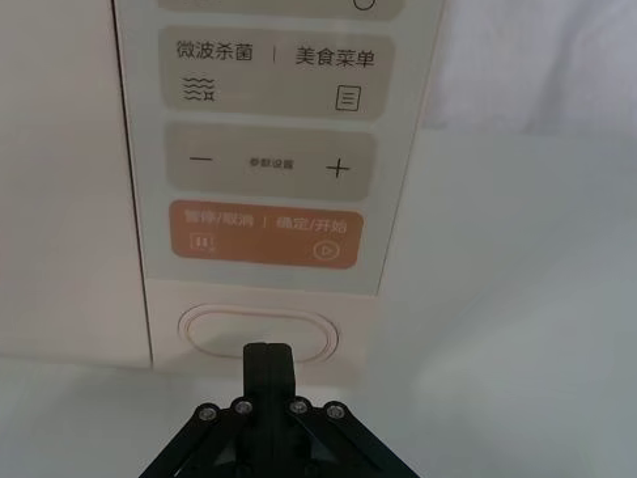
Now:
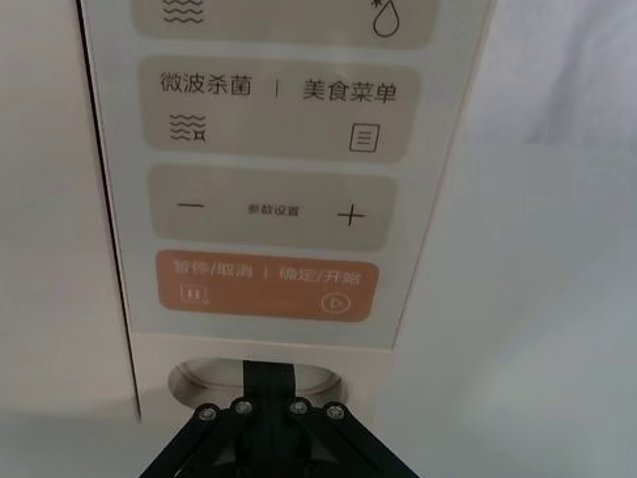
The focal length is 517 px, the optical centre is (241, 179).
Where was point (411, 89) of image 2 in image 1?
[386, 55]
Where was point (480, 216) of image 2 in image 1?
[470, 199]
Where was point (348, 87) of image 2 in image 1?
[334, 53]
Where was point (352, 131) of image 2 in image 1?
[338, 92]
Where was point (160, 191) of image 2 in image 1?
[174, 146]
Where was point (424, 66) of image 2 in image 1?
[397, 35]
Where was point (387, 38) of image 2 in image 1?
[365, 11]
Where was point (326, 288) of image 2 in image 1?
[317, 236]
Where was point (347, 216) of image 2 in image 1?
[334, 169]
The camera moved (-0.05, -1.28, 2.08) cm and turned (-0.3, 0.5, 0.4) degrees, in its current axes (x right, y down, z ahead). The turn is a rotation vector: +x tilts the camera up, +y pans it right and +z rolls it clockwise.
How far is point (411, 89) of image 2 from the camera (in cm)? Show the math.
Match in image 1: (386, 55)
Lens distortion: small
Without the rotation = (386, 55) rotated by (0.3, -0.5, -0.4) degrees = (380, 51)
Parallax in y = 51 - 89 = -38 px
Pixels from centre = 51 - 179 = -128 px
Depth = (focal length * move down - pixels from centre * move ahead) / parallax = (517 * (-1.28) - (-128) * 2.08) / (-38) = (-661.76 - (-266.24)) / (-38) = -395.52 / (-38) = 10.4 cm
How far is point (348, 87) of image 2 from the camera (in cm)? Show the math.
Match in image 1: (334, 53)
Lens distortion: small
Without the rotation = (334, 53) rotated by (0.3, -0.5, -0.4) degrees = (329, 50)
Parallax in y = 50 - 87 = -37 px
Pixels from centre = 50 - 179 = -129 px
Depth = (focal length * move down - pixels from centre * move ahead) / parallax = (517 * (-1.28) - (-129) * 2.08) / (-37) = (-661.76 - (-268.32)) / (-37) = -393.44 / (-37) = 10.6 cm
